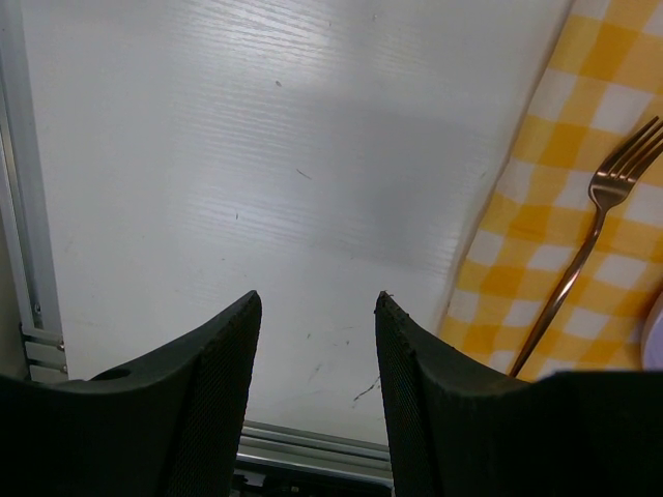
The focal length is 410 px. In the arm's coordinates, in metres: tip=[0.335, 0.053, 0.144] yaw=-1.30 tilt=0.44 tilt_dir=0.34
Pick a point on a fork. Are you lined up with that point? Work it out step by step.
Fork: at (615, 176)
Where the gripper would land: (329, 191)
Offset right in the picture ≈ 0.181 m
Offset up in the picture ≈ 0.015 m
Picture right, in the arm's axes = (cos(yaw), sin(yaw)) = (cos(-1.30), sin(-1.30)) = (0.267, -0.964)
Picture up, in the arm's axes = (-sin(yaw), cos(yaw)) = (0.964, 0.267)
Move = offset right · picture right + offset up · picture up = 0.181 · (0.267, -0.964) + 0.015 · (0.964, 0.267) = (0.063, -0.170) m
Goal = tip + move = (0.335, 0.053) + (0.063, -0.170) = (0.398, -0.117) m
Distance to move = √(0.063² + (-0.170)²) = 0.181 m
Lined up (within 0.02 m)? 0.181 ≥ 0.02, so no
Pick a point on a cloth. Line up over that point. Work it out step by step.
Cloth: at (599, 88)
Where the gripper would land: (329, 191)
Offset right in the picture ≈ 0.151 m
Offset up in the picture ≈ 0.067 m
Picture right, in the arm's axes = (cos(yaw), sin(yaw)) = (cos(-1.30), sin(-1.30)) = (0.267, -0.964)
Picture up, in the arm's axes = (-sin(yaw), cos(yaw)) = (0.964, 0.267)
Move = offset right · picture right + offset up · picture up = 0.151 · (0.267, -0.964) + 0.067 · (0.964, 0.267) = (0.105, -0.128) m
Goal = tip + move = (0.335, 0.053) + (0.105, -0.128) = (0.440, -0.075) m
Distance to move = √(0.105² + (-0.128)²) = 0.166 m
Lined up already (within 0.02 m)? 0.166 ≥ 0.02, so no
